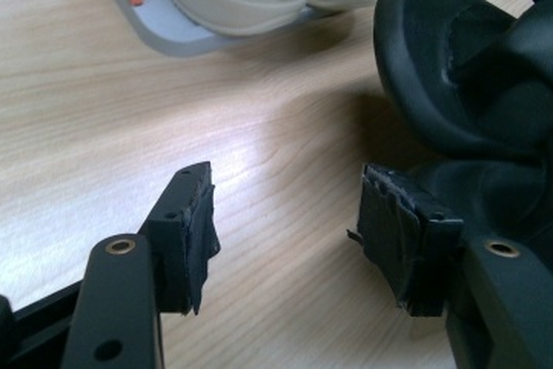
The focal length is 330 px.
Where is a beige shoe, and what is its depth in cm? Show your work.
Pixel: (232, 17)
Endpoints: (189, 17), (297, 17)
Span in pixels = 297 - 189 = 108 px
Actual span ≈ 6.5 cm
Depth = focal length * actual span / span in pixels = 330 * 6.5 / 108 = 19.9 cm
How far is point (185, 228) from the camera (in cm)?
7.6
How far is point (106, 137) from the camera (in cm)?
16.3
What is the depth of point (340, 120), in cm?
22.7
